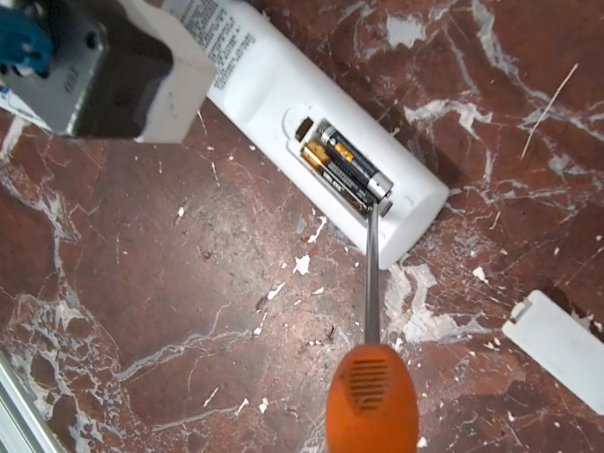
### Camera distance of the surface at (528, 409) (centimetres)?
roughly 19.6 cm

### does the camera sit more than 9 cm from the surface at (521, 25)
yes

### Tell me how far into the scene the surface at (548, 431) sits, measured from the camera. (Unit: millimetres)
roughly 193 mm

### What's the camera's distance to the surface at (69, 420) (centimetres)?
roughly 32.1 cm

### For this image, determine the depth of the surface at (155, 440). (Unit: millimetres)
roughly 291 mm

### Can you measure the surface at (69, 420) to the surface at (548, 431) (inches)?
roughly 12.0 in

